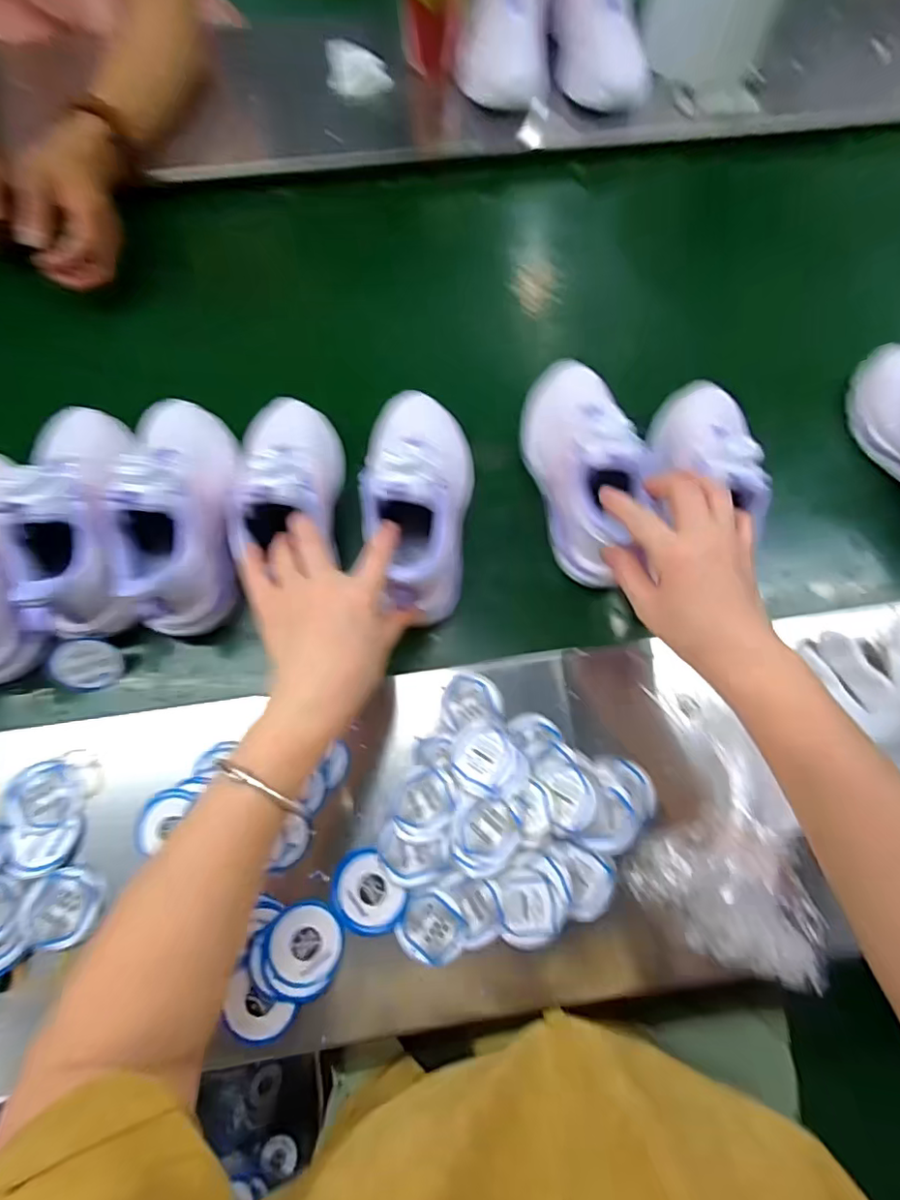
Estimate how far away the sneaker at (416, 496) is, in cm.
44.5
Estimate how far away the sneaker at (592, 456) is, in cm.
46.2
